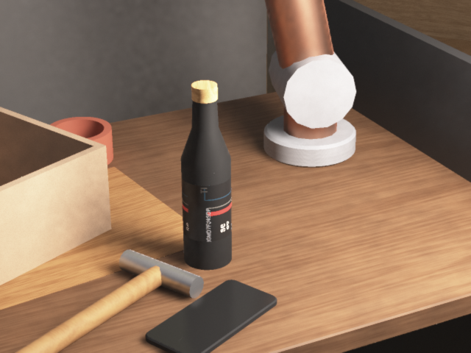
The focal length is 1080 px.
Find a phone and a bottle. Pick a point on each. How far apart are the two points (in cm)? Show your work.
Phone: pixel (211, 318), depth ≈ 121.5 cm
Bottle: pixel (206, 185), depth ≈ 127.9 cm
Difference across the image ≈ 14.9 cm
Depth difference = 127.9 - 121.5 = 6.4 cm
Distance = sqrt(difference across the image^2 + depth difference^2) = sqrt(14.9^2 + 6.4^2) = 16.2 cm
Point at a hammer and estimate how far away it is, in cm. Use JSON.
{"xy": [118, 300], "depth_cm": 122.6}
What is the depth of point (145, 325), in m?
1.219
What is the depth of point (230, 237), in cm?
133.3
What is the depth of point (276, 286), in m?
1.293
